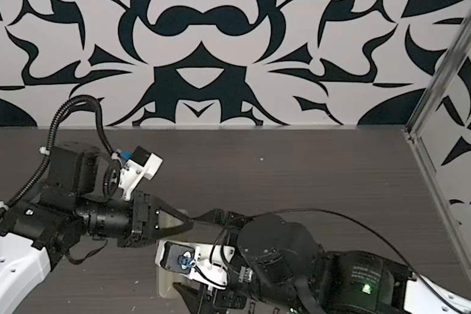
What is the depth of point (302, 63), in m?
1.130
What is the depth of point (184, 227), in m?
0.679
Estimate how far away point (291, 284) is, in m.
0.470
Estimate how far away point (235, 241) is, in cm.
47.3
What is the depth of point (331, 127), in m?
1.276
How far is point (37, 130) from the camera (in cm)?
126.3
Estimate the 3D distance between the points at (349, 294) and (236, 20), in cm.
75.2
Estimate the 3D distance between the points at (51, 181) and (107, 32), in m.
0.573
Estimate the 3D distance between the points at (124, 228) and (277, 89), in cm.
69.7
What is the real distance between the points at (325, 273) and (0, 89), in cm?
98.7
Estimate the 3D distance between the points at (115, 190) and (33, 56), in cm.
59.6
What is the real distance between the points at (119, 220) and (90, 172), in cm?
7.9
